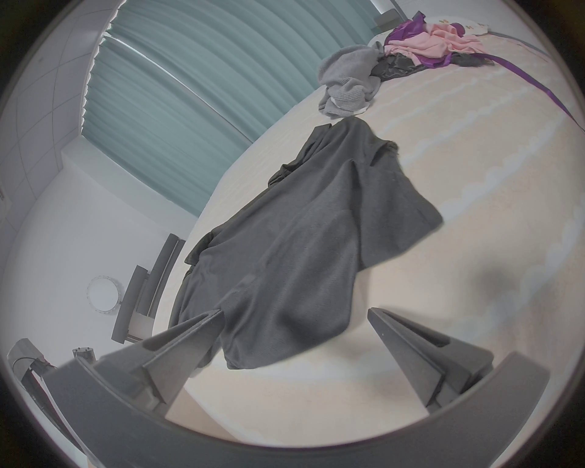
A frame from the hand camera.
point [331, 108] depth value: 27.4 cm.
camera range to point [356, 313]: 10.0 cm.
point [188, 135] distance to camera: 135.3 cm.
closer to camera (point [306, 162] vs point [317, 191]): Point [317, 191].
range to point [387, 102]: 20.3 cm.
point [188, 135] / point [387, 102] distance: 192.3 cm.
